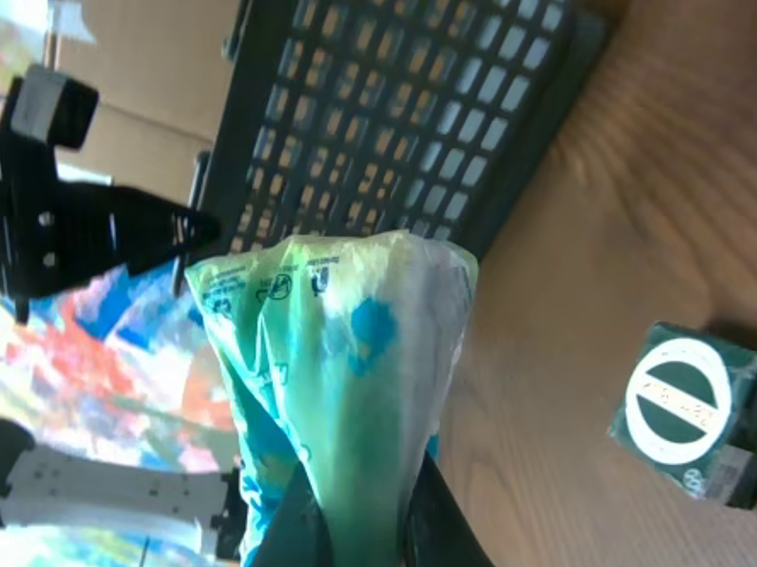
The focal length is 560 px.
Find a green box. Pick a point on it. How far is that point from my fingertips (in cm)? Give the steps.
Where the fingertips would meet: at (348, 505), depth ≈ 9.5 cm
Green box: at (713, 392), depth ≈ 22.6 cm
Ahead = object depth - fingertip depth = 22.6 - 9.5 = 13.1 cm
Right of the fingertips ≈ 15.0 cm
Down from the fingertips ≈ 0.2 cm
Straight-line distance = sqrt(ahead^2 + right^2 + down^2) = sqrt(13.1^2 + 15.0^2 + 0.2^2) = 19.9 cm
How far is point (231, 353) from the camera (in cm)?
9.8
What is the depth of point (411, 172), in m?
0.487
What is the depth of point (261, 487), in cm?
10.5
